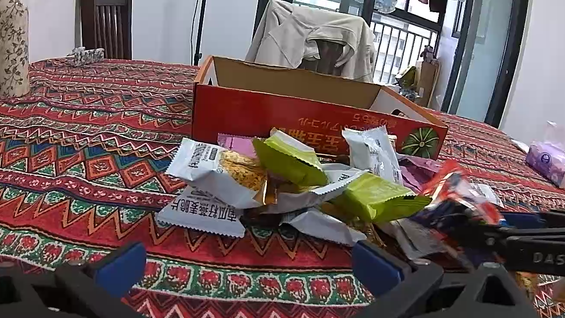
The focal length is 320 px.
Would a line sliding down from the top of the photo reach the white packet located at <217, 170> before the flowered vase?
no
When the white packet located at <217, 170> is spotted before the flowered vase during a straight side-to-side glance across the photo, toward which side, left or right, is the glance moving?
left
After a quarter turn counterclockwise, is the flowered vase above or below the white packet located at <217, 170>?
below
If they were matching objects, which would take up fewer pixels in this wrist-camera shot, the flowered vase or the white packet located at <217, 170>?
the flowered vase
